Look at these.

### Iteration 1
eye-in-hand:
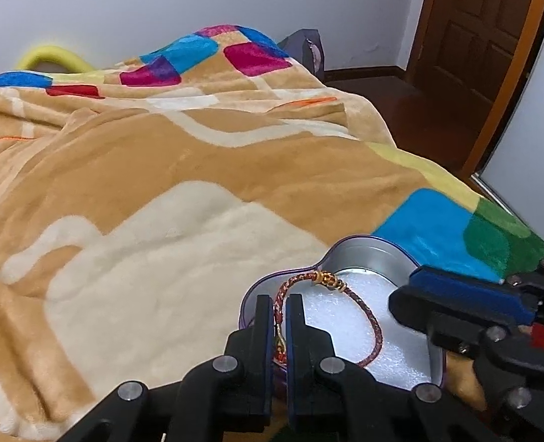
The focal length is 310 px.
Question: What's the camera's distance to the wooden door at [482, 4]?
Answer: Roughly 105.3 cm.

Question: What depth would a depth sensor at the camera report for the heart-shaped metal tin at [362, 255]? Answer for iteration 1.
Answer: It's about 16.8 cm away.

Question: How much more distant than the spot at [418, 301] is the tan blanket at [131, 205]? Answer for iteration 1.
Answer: The tan blanket at [131, 205] sits 9.8 cm further back.


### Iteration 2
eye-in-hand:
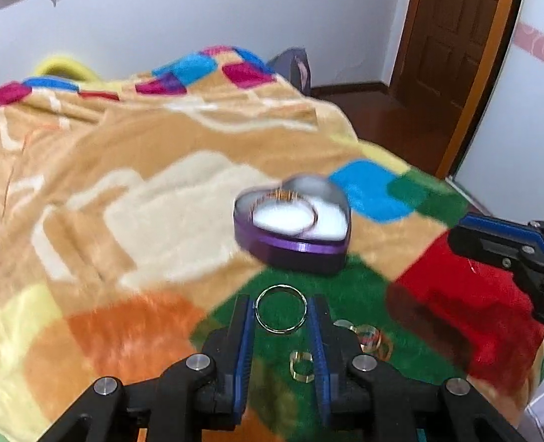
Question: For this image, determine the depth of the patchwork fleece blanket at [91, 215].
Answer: 27.1 cm.


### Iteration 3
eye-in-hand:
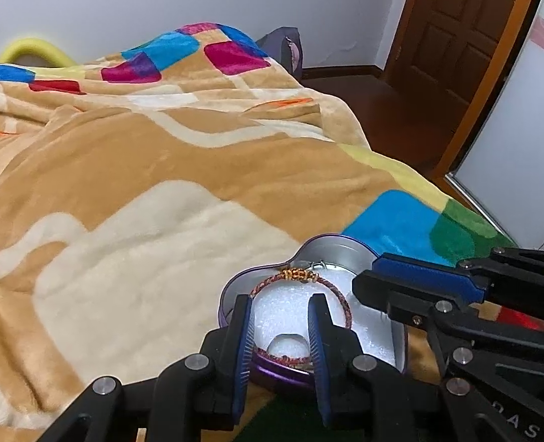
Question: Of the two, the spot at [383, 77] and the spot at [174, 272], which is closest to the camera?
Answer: The spot at [174, 272] is nearer the lens.


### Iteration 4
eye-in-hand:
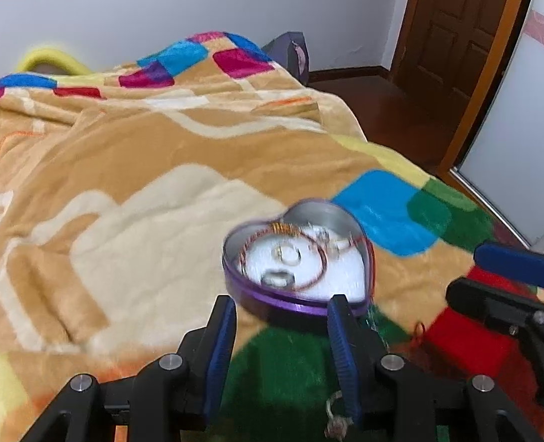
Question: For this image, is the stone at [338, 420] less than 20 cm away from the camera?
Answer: Yes.

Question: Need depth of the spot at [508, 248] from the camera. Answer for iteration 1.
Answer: 20.2 cm from the camera.


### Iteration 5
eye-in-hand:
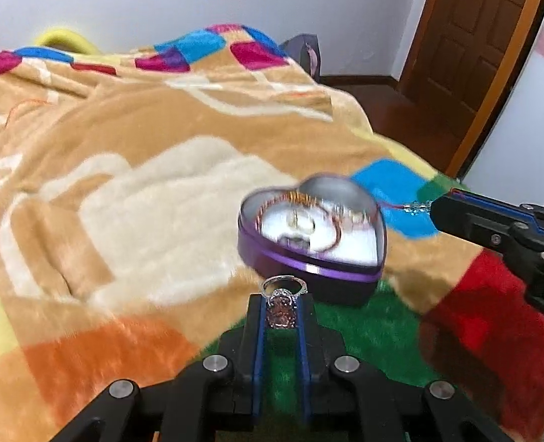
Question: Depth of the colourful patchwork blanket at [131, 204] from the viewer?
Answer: Roughly 23.0 cm from the viewpoint.

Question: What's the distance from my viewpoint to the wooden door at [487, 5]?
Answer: 106.5 cm or so.

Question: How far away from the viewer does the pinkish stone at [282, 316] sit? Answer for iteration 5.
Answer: The depth is 12.1 cm.

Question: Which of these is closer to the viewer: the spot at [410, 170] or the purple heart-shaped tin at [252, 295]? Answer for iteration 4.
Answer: Should be the purple heart-shaped tin at [252, 295].

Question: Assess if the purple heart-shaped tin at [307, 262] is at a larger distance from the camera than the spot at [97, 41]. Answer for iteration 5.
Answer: No.

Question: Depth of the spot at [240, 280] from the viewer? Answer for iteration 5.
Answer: That's 18.9 cm.

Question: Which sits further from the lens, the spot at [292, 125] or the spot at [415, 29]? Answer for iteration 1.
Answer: The spot at [415, 29], by depth.

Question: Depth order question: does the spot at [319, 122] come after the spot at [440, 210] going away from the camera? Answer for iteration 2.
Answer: Yes.

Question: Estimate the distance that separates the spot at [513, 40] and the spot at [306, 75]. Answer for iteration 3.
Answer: Roughly 125.8 cm in a straight line.

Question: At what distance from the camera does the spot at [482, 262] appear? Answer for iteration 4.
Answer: About 14.3 cm from the camera.

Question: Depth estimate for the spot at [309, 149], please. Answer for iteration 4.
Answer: It's 32.6 cm away.

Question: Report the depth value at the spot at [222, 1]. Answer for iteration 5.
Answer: Roughly 111.9 cm.

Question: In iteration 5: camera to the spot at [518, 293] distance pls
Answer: Around 19.3 cm.

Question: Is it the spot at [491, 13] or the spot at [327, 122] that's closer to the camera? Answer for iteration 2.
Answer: The spot at [327, 122], I think.

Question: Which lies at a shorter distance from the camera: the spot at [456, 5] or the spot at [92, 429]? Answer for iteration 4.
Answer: I'd say the spot at [92, 429].

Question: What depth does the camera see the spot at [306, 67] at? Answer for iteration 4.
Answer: The camera is 131.2 cm from the spot at [306, 67].

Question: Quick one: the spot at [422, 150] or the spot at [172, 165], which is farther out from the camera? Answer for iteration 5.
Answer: Farther: the spot at [422, 150]

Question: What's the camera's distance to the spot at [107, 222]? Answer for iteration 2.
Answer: The spot at [107, 222] sits about 26.6 cm away.

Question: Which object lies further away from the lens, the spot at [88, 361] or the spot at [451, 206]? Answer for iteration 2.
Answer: It's the spot at [451, 206].

